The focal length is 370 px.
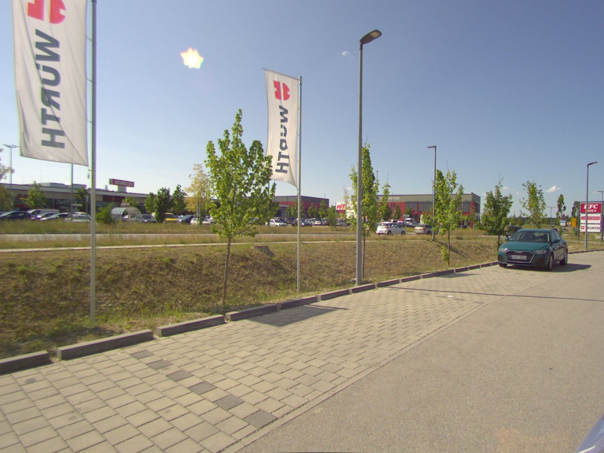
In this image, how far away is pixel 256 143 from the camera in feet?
35.8

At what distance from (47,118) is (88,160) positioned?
1201mm

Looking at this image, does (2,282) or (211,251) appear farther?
(211,251)

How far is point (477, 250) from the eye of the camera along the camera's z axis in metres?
29.0

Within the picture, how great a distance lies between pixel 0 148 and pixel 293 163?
8.69 m

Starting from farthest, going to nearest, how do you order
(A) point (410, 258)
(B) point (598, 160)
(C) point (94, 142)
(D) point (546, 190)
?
(D) point (546, 190), (B) point (598, 160), (A) point (410, 258), (C) point (94, 142)

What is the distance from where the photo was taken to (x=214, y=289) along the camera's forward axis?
41.6 feet

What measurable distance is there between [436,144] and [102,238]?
2320 cm

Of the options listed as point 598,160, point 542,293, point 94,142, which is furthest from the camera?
point 598,160

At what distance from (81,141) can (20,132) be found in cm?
122

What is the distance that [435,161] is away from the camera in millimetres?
28246

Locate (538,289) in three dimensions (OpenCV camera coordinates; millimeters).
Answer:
(5563, 1429, 8576)

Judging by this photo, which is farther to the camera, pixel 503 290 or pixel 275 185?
pixel 275 185

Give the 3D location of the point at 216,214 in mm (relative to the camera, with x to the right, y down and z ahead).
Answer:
(-2315, -301, 10361)

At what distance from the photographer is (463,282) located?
9.74 meters

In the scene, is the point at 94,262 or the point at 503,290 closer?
the point at 503,290

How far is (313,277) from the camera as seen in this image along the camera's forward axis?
15.9 m

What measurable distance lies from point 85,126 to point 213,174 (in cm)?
317

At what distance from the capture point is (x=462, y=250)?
27820 millimetres

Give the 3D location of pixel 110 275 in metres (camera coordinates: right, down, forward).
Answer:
(-5.56, 1.36, 11.23)

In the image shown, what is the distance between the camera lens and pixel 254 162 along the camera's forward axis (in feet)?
38.0

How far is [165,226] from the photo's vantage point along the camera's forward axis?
39615 millimetres

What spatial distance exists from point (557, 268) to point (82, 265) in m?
15.6
